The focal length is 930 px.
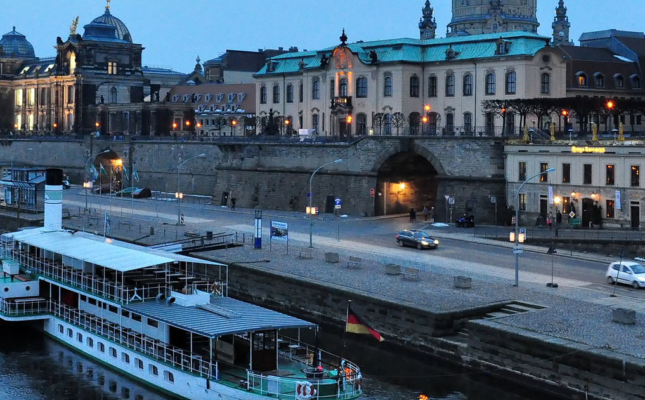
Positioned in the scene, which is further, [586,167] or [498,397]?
[586,167]

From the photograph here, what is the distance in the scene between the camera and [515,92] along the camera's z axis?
79.0 meters

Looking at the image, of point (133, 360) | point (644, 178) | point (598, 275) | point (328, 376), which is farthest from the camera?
point (644, 178)

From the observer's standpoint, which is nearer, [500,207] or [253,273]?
[253,273]

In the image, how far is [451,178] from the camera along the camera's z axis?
70053 millimetres

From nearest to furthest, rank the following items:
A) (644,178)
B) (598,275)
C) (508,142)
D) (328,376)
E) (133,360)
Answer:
(328,376), (133,360), (598,275), (644,178), (508,142)

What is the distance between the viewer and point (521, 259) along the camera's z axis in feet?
167

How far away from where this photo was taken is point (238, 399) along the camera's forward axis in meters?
31.6

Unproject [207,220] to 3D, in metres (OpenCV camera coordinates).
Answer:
(-9.09, 1.57, 74.23)

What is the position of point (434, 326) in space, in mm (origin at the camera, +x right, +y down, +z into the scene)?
(4583, 5154, 38283)

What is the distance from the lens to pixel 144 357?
36.2 metres

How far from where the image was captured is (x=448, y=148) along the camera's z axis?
70467mm

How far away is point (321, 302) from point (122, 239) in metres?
22.5

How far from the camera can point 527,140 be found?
64809 mm

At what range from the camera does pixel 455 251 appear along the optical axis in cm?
5506

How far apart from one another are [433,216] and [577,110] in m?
14.3

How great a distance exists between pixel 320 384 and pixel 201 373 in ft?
16.3

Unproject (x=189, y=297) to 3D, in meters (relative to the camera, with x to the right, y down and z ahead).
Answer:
(-5.27, 3.85, 37.26)

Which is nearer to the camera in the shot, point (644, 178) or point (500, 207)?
point (644, 178)

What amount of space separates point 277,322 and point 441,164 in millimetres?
39740

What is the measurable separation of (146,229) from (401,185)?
21787 millimetres

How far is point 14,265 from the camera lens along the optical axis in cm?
4815

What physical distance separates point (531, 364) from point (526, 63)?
1895 inches
